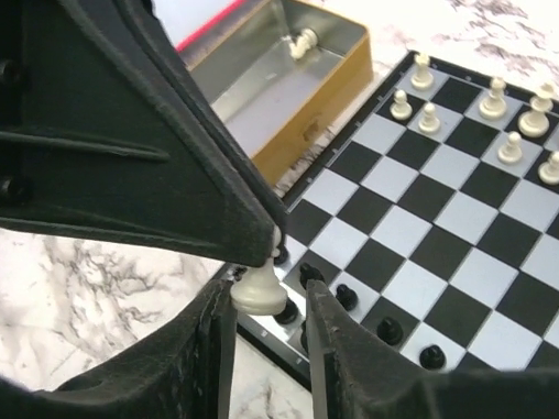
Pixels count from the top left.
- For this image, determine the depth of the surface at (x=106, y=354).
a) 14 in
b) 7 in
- a)
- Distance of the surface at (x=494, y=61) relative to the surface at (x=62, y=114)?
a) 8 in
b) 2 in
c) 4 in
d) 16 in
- d)
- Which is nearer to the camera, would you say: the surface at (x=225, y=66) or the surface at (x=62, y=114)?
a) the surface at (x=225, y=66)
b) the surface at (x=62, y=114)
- b)
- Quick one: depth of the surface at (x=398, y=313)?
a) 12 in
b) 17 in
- a)
